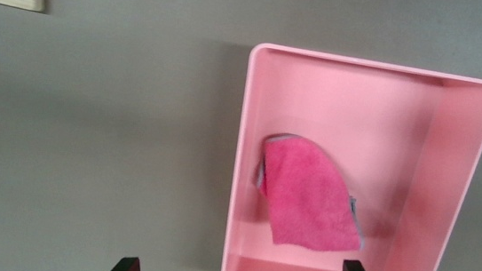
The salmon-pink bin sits 0.437 meters from the camera.
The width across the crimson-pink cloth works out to 0.098 meters.
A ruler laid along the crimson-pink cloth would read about 0.144 meters.
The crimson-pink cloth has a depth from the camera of 0.424 meters.
